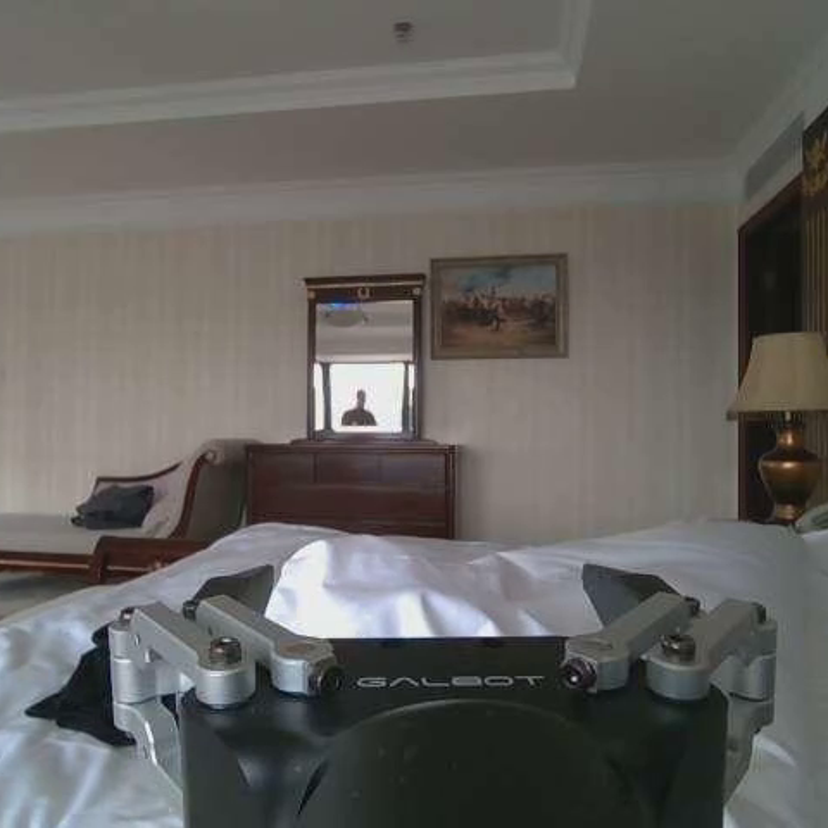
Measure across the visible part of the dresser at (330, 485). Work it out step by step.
Real size ≈ 114.3 cm
Opposite edges: (247, 482), (454, 491)
Size in the image = √((454 - 247)² + (491 - 482)²) = 207 px
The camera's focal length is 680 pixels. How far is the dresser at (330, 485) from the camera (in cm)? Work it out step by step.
Distance from the camera = focal length · real size / size in the image = 680 · 114.3 / 207 = 375.5 cm
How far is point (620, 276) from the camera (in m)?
3.922
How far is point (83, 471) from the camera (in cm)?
446.6
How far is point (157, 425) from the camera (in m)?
4.386
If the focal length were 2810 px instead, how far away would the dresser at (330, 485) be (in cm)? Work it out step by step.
Distance from the camera = focal length · real size / size in the image = 2810 · 114.3 / 207 = 1551.6 cm
